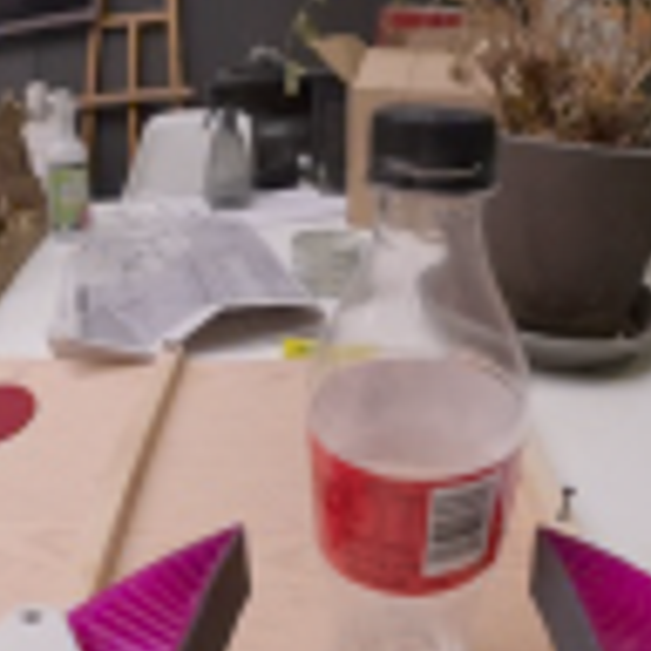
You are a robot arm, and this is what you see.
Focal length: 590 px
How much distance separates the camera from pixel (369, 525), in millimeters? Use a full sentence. Relative to the camera, pixel (369, 525) sits at a depth of 153 mm.
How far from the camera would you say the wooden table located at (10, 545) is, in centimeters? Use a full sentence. From the lens, the wooden table located at (10, 545) is about 30.8 cm away.
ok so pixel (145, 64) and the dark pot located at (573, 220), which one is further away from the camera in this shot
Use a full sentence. For pixel (145, 64) versus the dark pot located at (573, 220), the deeper object is pixel (145, 64).
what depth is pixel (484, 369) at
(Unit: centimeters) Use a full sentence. Pixel (484, 369) sits 14.1 cm from the camera.
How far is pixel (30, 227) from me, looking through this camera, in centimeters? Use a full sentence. The camera sees pixel (30, 227) at a depth of 80.1 cm.
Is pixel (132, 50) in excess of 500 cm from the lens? no
